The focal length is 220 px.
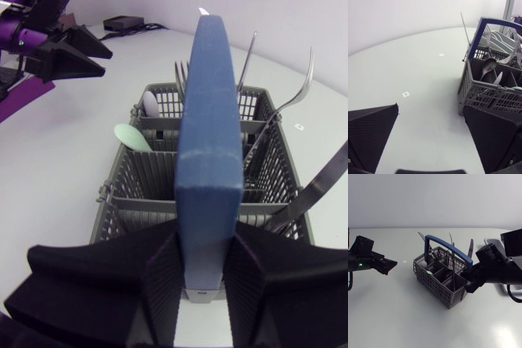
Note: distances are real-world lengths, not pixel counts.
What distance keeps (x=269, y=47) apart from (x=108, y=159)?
0.59m

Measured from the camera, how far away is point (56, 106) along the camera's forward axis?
48.0 centimetres

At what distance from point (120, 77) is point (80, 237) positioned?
1.416 feet

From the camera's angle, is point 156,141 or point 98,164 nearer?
point 156,141

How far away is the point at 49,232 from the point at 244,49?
0.75 meters

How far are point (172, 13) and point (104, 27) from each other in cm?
42.3

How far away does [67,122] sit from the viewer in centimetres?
42.9

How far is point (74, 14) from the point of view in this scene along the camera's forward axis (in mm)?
1584

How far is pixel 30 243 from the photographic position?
0.26 m

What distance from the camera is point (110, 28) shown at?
91.8 cm

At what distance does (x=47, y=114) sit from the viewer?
46.3 centimetres

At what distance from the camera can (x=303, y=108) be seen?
40.5 cm

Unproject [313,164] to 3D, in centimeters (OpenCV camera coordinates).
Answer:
(22.6, -1.3, 30.7)

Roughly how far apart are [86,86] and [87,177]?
0.33 metres

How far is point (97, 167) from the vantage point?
1.114 ft

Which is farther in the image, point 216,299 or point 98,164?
point 98,164

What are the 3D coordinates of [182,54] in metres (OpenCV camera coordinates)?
(0.016, -0.372, 0.616)

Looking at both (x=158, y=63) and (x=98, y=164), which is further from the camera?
(x=158, y=63)

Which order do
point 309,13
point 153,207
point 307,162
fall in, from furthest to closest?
point 309,13
point 307,162
point 153,207

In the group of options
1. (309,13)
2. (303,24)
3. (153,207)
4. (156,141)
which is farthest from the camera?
(303,24)

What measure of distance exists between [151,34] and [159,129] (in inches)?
30.43

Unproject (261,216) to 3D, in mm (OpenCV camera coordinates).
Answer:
(72, 37, 171)

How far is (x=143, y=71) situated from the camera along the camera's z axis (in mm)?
550
